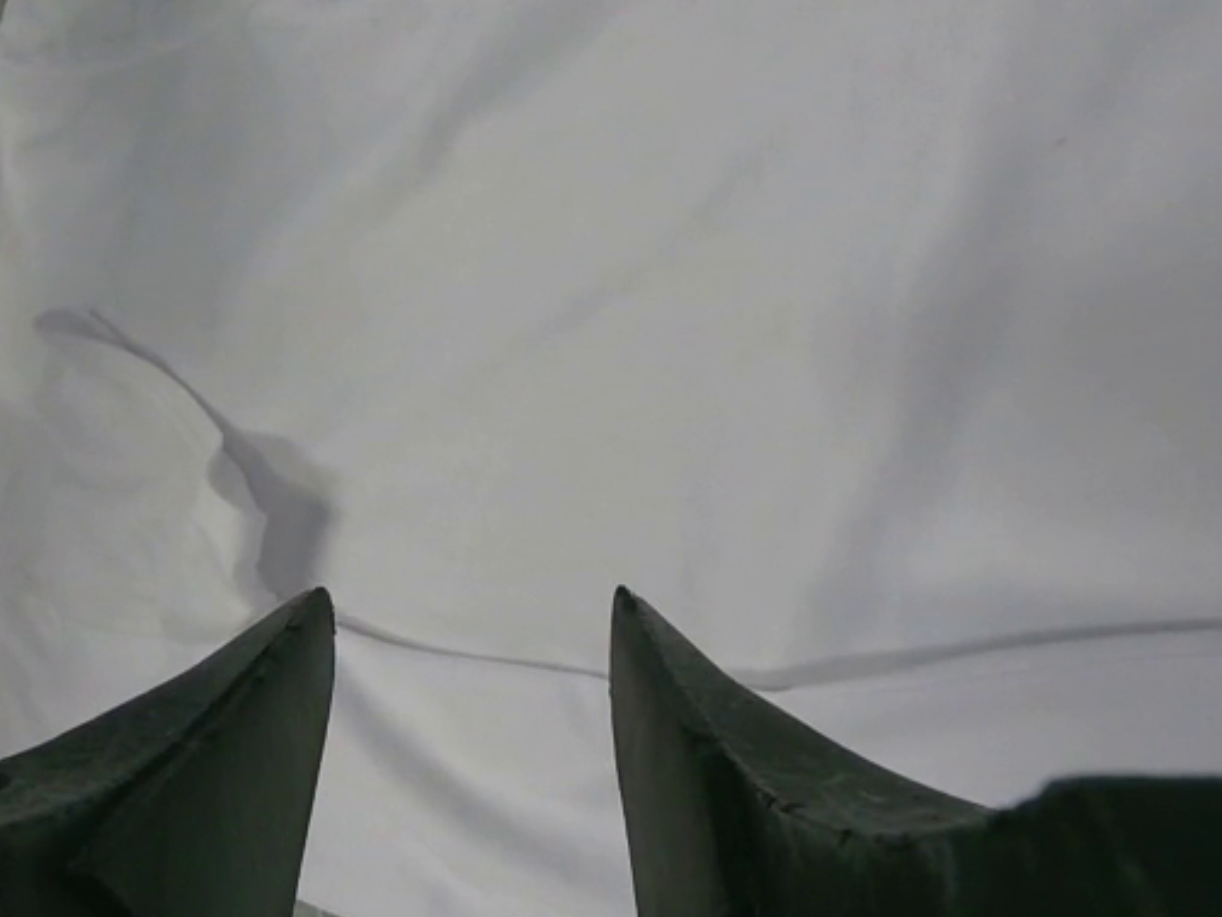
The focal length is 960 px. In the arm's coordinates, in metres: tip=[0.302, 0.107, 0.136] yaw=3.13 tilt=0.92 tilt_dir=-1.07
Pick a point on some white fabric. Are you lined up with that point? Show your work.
White fabric: pixel (777, 275)
Going straight down, the gripper lands at: (744, 522)
Error right in the image ≈ 0.007 m
Error up in the image ≈ 0.063 m
Image right, in the arm's axes = (cos(yaw), sin(yaw)) = (cos(3.13), sin(3.13)) = (-1.000, 0.012)
Image up, in the arm's axes = (-sin(yaw), cos(yaw)) = (-0.012, -1.000)
Move = error right × image right + error up × image up = 0.007 × (-1.000, 0.012) + 0.063 × (-0.012, -1.000) = (-0.008, -0.063) m
New position = tip + move = (0.302, 0.107) + (-0.008, -0.063) = (0.294, 0.044) m
Distance to move = √((-0.008)² + (-0.063)²) = 0.064 m
Lined up (within 0.02 m)? 0.064 ≥ 0.02, so no
